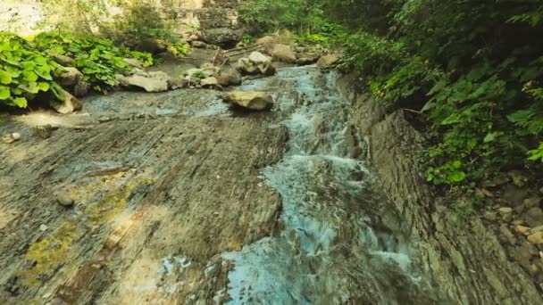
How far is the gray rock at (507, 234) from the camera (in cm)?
268.8
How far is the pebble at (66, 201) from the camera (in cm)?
365.6
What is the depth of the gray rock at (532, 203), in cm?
277.0
